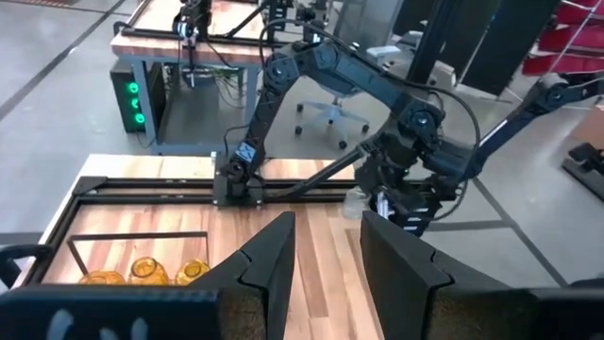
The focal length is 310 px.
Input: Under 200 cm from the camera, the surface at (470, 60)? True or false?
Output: false
